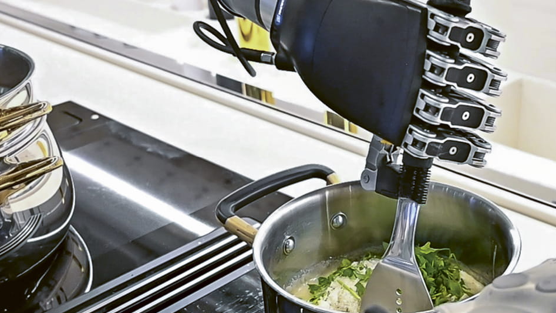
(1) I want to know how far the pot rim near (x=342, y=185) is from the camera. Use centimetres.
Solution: 79.8
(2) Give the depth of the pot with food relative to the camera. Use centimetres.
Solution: 81.3
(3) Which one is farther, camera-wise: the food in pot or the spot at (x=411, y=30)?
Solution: food in pot
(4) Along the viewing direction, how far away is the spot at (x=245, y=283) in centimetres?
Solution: 90.7
